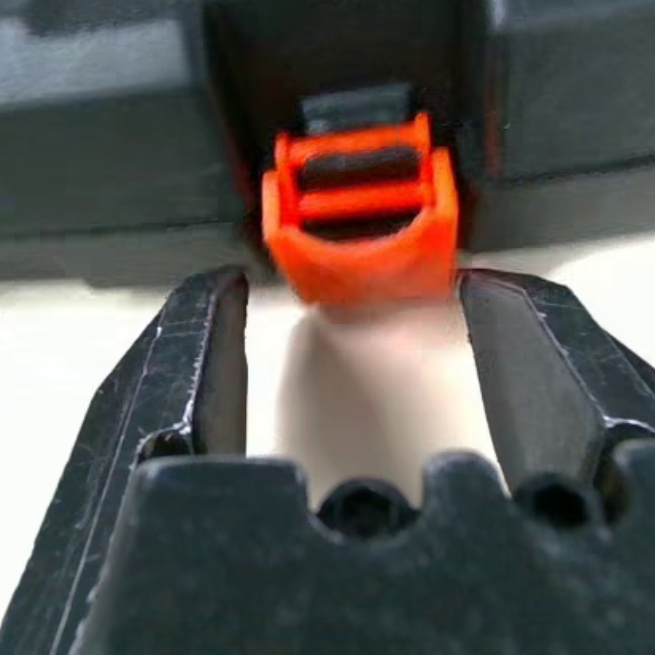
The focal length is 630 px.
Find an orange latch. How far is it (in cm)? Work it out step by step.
Pixel: (360, 202)
Endpoints: (263, 220), (456, 202)
Span in pixels = √((456 - 263)² + (220 - 202)²) = 194 px
Physical span ≈ 2.8 cm
Depth = focal length × physical span / span in pixels = 630 × 2.8 / 194 = 9.1 cm
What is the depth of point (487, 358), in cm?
9.8
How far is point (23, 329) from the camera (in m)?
0.124
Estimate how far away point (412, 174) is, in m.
0.094
